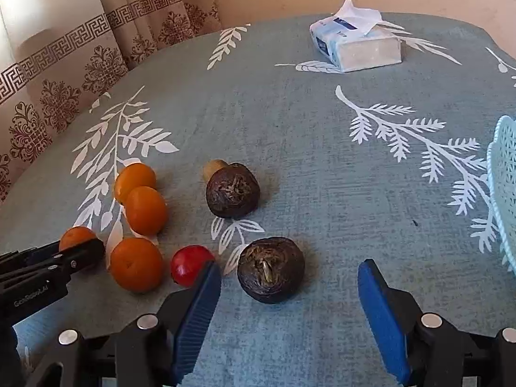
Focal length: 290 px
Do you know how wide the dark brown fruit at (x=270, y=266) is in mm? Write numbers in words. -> Thirty-eight millimetres.
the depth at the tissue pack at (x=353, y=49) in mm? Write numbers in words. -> Three hundred twenty millimetres.
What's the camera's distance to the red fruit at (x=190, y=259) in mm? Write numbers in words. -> One hundred sixty-six millimetres.
